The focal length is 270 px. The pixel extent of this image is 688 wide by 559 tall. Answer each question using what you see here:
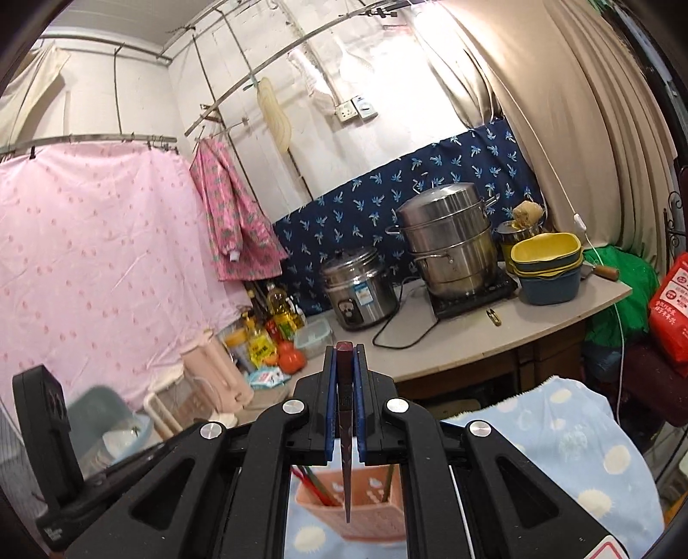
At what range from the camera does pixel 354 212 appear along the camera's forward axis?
1107 mm

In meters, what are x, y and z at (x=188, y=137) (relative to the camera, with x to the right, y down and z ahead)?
(-0.859, -0.830, 1.098)

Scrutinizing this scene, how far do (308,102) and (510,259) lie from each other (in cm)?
113.8

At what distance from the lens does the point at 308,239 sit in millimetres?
1207

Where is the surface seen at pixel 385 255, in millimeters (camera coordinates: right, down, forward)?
(173, -149, 1167)

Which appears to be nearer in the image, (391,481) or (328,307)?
(391,481)

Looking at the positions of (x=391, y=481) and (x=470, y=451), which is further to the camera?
(x=391, y=481)

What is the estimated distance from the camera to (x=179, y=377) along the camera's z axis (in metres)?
0.57

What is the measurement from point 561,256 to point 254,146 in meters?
1.40

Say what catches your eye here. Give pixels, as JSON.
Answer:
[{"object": "blue dotted cloth", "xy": [572, 443]}, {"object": "dark chopstick", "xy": [346, 447]}]

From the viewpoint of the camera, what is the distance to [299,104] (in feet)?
3.53

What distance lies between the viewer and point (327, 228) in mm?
1164

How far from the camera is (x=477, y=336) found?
0.63 metres

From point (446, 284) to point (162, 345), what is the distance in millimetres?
983

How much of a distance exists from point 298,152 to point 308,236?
437 millimetres

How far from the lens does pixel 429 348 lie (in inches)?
27.17

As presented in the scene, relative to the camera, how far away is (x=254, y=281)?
1.25 metres

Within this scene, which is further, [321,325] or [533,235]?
[321,325]
